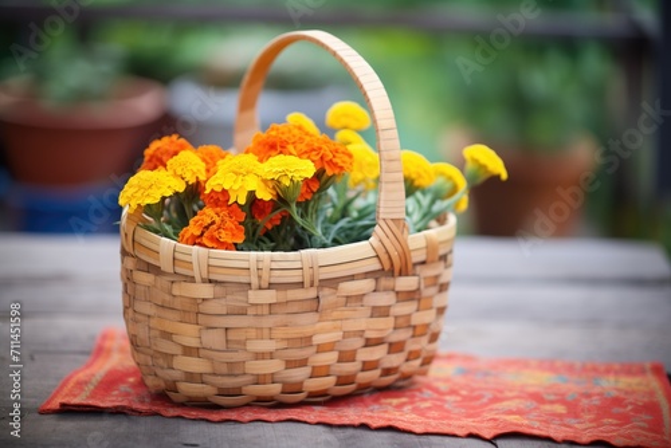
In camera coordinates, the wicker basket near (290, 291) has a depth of 1044 mm.
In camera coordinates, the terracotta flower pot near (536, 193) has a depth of 2226 mm.
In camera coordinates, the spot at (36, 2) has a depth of 2327 mm.
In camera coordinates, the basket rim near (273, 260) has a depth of 1032 mm.
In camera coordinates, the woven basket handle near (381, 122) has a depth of 1056 mm.
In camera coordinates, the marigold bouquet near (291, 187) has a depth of 1045 mm.
